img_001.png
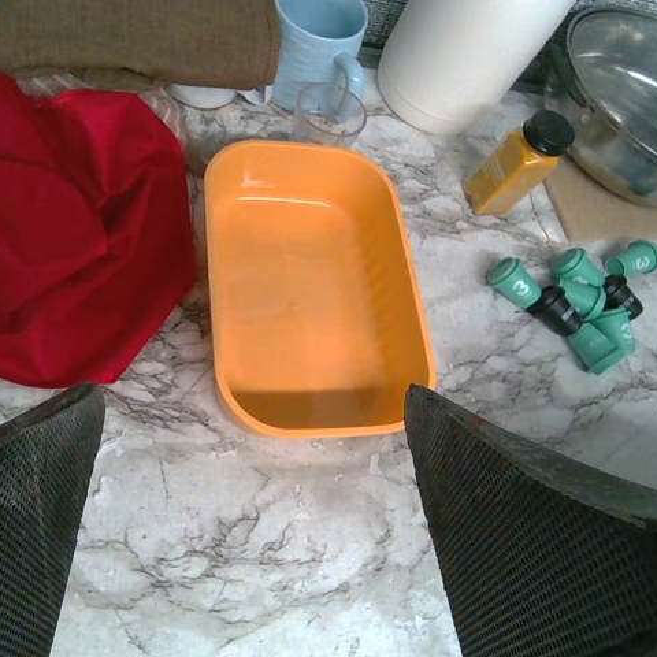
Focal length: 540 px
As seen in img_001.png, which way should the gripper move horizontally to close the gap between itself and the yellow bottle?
right
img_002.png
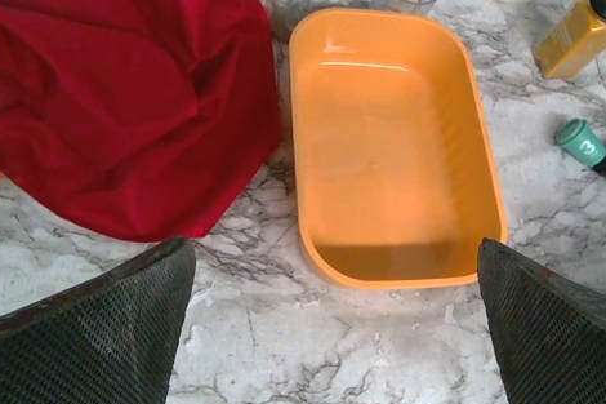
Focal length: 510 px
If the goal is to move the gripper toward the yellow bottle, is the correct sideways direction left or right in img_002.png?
right
